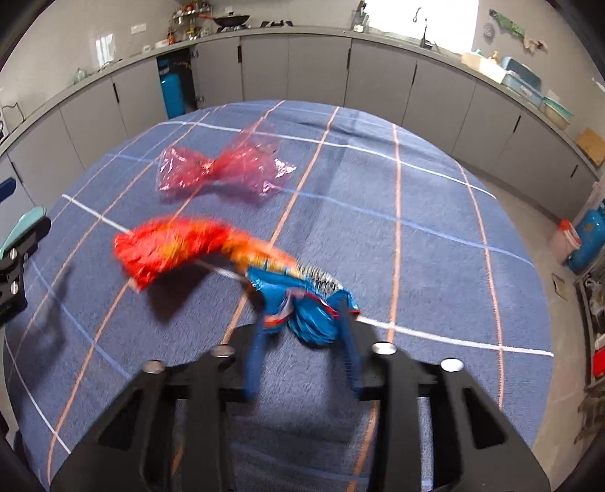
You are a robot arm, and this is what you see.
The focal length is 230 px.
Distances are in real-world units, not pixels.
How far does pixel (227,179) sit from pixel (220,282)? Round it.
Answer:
9 centimetres
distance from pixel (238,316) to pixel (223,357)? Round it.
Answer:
6 centimetres
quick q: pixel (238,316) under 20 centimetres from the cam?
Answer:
yes
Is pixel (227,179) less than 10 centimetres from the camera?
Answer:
no
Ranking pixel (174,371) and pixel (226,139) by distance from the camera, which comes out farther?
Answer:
pixel (226,139)
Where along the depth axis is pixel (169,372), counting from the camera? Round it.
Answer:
7 centimetres
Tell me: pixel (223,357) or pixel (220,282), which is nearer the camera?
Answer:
pixel (223,357)
